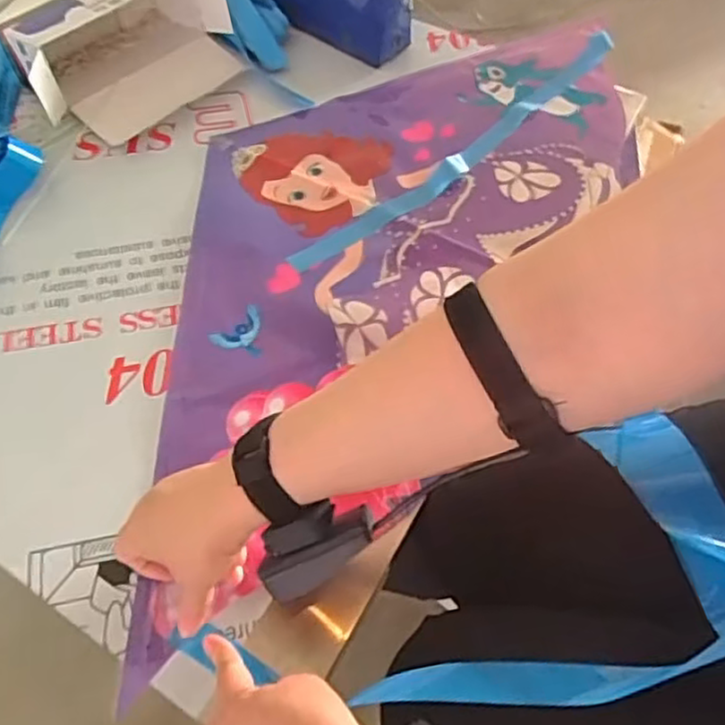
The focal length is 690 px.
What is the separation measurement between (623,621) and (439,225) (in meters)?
0.382

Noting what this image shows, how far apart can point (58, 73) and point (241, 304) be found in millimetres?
427

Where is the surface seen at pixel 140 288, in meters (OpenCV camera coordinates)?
(-0.210, -0.071, 0.635)

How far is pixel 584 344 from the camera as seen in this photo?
31.8 cm

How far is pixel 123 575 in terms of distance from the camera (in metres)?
0.499

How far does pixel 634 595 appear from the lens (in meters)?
0.467

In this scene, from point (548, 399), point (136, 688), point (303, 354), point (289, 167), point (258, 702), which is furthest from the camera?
point (289, 167)

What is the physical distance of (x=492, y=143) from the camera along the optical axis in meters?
0.752

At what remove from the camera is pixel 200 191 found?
707 mm

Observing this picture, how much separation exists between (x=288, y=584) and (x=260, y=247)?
0.354 metres

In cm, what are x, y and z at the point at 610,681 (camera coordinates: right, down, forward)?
(13.9, 17.7, 41.2)

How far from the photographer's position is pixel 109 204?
69.6 cm

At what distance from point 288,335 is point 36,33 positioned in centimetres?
43.7

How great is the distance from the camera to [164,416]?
1.862ft

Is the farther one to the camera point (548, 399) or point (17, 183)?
point (17, 183)

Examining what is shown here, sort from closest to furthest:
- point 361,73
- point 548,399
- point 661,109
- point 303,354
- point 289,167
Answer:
point 548,399
point 303,354
point 289,167
point 361,73
point 661,109

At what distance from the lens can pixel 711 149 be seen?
10.49 inches

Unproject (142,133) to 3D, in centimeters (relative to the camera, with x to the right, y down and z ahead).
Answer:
(-24.1, -25.1, 72.2)

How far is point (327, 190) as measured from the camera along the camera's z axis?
2.313 feet

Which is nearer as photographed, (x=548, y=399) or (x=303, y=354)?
(x=548, y=399)

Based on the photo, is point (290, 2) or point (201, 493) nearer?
point (201, 493)

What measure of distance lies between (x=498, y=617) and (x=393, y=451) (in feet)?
0.585

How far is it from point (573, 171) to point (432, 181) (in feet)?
0.508
